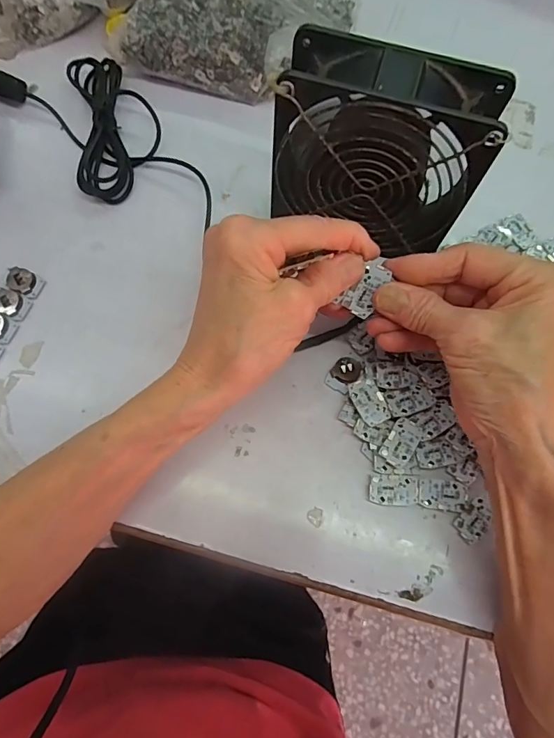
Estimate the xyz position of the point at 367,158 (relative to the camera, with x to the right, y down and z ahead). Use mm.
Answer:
(51, -118, 249)

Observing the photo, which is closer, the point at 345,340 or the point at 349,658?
the point at 345,340

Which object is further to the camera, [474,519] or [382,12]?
[382,12]

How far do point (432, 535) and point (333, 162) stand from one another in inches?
9.01

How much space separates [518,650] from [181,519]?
7.52 inches

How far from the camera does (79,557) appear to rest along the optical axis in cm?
23.5

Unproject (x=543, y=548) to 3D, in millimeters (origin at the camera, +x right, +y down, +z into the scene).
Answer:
(127, 86, 206)

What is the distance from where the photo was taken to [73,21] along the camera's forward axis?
0.38m

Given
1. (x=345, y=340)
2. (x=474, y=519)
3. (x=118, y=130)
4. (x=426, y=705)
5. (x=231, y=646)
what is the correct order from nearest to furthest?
(x=474, y=519)
(x=345, y=340)
(x=118, y=130)
(x=231, y=646)
(x=426, y=705)

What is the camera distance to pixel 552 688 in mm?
205

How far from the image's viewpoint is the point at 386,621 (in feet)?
3.09

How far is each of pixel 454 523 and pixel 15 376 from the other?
0.951ft

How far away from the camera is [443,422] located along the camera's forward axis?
27.1cm

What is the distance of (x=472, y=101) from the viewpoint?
0.23 m

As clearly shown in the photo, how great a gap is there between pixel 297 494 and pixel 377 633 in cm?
86.1

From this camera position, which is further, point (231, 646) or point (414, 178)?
point (231, 646)

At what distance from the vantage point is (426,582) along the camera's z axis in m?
0.25

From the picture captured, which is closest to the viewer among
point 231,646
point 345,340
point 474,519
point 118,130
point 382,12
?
point 474,519

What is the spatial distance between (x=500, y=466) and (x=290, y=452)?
4.62 inches

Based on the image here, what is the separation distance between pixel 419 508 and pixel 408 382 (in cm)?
7.8

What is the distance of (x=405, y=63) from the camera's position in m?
0.22

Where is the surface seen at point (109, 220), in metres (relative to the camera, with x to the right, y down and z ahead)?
(-0.125, -0.110, 0.326)

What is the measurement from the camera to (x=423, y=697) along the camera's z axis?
897 millimetres
